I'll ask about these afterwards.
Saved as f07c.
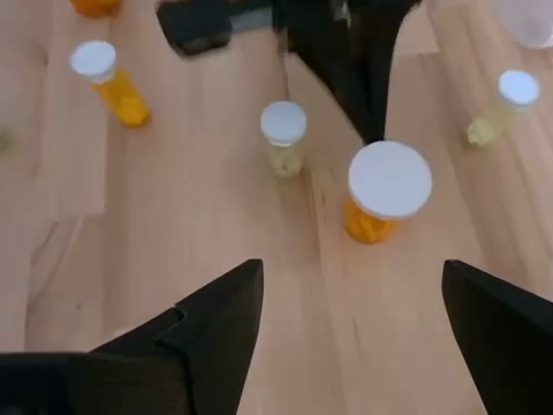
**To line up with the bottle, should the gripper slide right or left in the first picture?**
left

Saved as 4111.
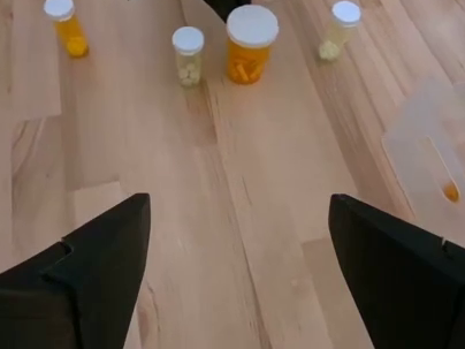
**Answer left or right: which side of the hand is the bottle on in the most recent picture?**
left

